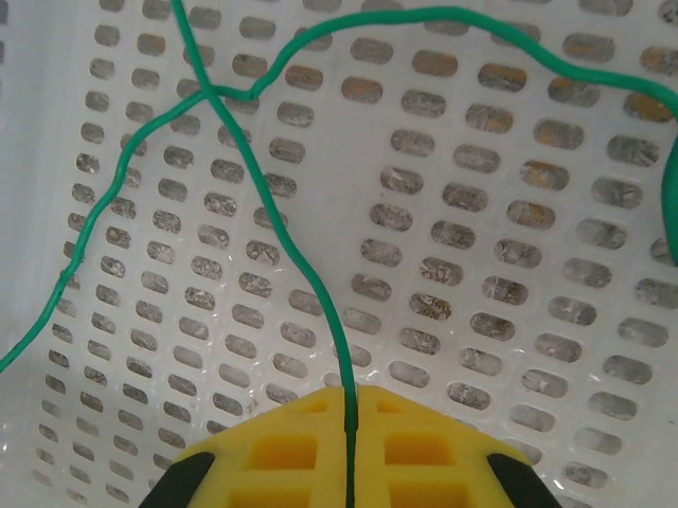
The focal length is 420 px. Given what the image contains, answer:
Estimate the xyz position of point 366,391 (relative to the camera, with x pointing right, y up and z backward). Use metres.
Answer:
(0.005, -0.029, -0.087)

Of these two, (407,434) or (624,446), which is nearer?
(407,434)

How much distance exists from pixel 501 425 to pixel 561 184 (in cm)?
6.1

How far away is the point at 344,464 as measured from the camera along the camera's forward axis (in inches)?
2.46

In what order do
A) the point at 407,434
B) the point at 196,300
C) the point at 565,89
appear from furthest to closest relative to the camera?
the point at 196,300, the point at 565,89, the point at 407,434

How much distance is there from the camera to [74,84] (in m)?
0.12

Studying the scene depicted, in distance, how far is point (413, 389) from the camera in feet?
0.36

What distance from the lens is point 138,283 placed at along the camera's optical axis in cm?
12.7

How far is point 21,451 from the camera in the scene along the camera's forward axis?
0.15 meters

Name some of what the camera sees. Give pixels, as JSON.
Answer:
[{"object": "green cable", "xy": [326, 300]}]

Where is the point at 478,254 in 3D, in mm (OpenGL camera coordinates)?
(32, 0, -100)

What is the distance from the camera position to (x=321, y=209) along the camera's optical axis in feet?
0.36

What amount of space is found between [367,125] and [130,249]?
3.16 inches

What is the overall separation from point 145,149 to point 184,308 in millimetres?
48

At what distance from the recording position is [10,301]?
0.440 feet

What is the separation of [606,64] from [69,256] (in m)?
0.16

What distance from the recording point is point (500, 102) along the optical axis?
9.5 centimetres

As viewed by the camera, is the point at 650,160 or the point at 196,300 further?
the point at 196,300
